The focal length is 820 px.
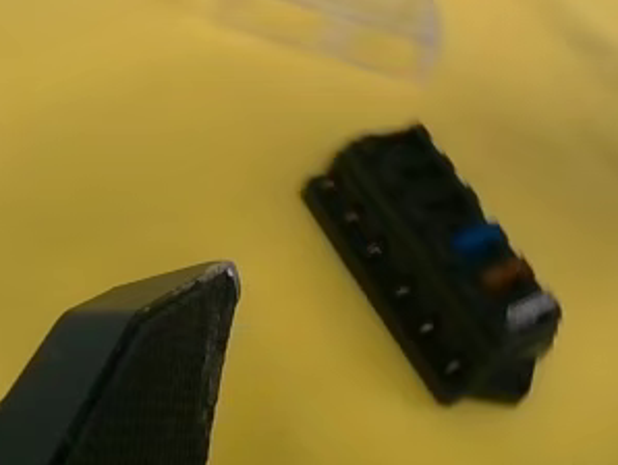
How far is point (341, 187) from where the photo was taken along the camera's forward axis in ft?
0.892

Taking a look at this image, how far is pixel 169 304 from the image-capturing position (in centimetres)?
8.4

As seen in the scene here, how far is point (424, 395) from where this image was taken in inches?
10.01

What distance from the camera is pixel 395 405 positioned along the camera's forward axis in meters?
0.248

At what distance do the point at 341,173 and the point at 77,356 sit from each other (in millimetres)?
203

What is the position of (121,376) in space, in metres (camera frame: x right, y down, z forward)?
(-0.015, 0.012, 0.071)

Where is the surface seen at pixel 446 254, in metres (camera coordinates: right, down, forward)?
(0.042, 0.007, 0.246)

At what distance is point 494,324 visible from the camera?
234 mm

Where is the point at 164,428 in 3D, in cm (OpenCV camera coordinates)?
(-1.3, 1.9, 8.0)

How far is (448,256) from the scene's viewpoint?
0.806 feet

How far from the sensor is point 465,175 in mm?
311

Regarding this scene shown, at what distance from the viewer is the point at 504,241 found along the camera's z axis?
257 millimetres

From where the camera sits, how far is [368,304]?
26.8cm
